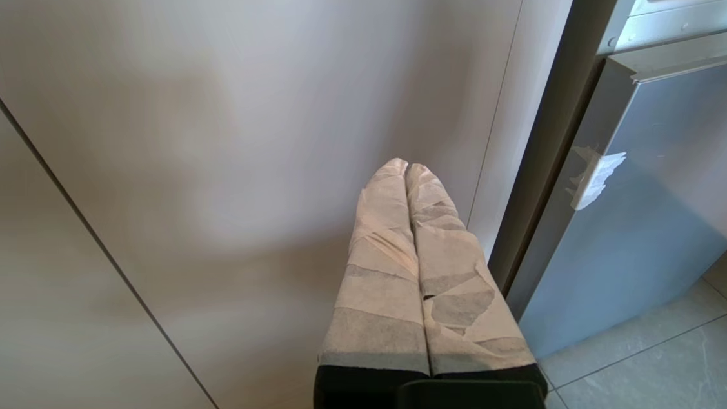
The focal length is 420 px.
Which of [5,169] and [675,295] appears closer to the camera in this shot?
[5,169]

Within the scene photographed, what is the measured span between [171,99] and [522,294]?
2.133 ft

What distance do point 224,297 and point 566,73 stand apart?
52.4 centimetres

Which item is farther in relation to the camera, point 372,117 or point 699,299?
point 699,299

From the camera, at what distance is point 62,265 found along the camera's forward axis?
0.44m

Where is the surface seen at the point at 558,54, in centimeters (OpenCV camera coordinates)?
(23.8, -18.4, 51.1)

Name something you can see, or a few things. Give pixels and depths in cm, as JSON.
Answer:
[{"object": "beige cabinet panel", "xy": [213, 157], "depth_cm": 41.2}]

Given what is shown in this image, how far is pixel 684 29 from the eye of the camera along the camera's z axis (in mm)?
502

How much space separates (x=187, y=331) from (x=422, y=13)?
0.51 meters

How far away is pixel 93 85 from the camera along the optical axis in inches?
12.97

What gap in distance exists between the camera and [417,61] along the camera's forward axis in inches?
16.58

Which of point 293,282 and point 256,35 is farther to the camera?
point 293,282

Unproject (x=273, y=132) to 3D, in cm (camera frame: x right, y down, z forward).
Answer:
(-8.9, -7.1, 41.7)

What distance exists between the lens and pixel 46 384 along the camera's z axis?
1.855 ft

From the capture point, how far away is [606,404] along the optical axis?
38.40 inches

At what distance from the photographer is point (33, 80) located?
1.027 feet

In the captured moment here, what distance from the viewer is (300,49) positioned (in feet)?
1.21

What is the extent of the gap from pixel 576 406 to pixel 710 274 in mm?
628
